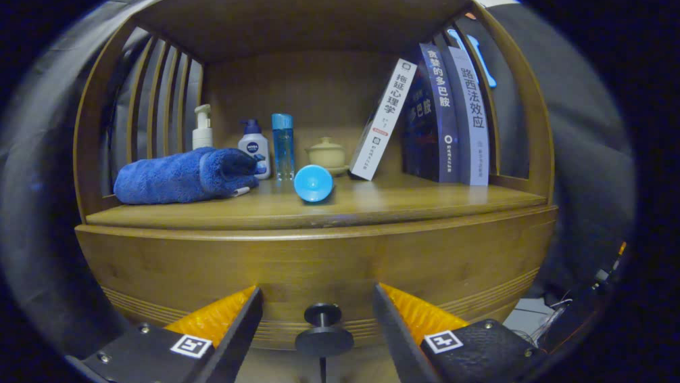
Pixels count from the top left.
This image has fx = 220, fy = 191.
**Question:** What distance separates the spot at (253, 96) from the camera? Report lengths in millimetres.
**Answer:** 438

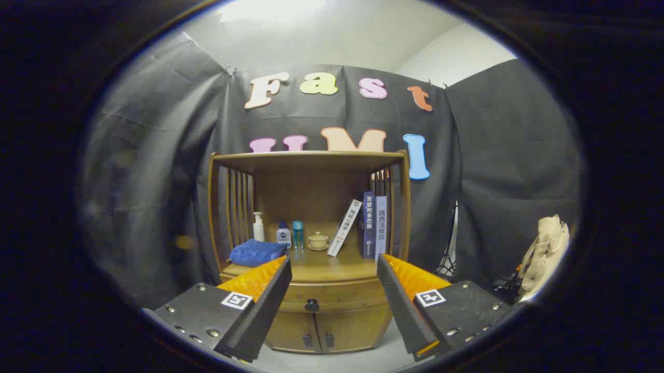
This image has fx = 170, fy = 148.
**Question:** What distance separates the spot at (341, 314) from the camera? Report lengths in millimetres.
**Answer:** 374

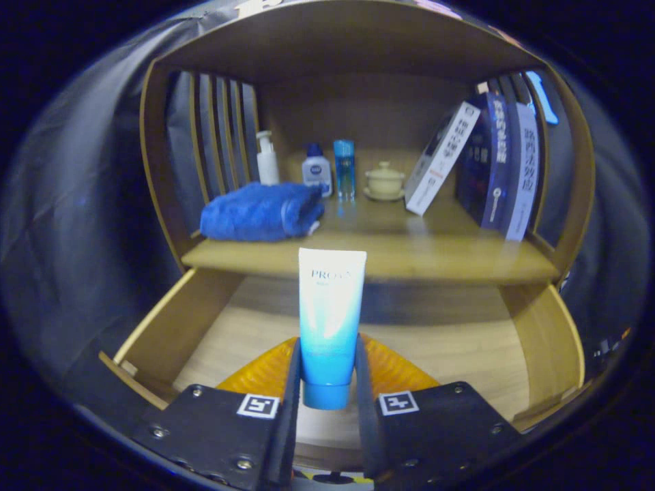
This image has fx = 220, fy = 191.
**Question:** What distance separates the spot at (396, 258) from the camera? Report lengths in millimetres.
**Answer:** 248

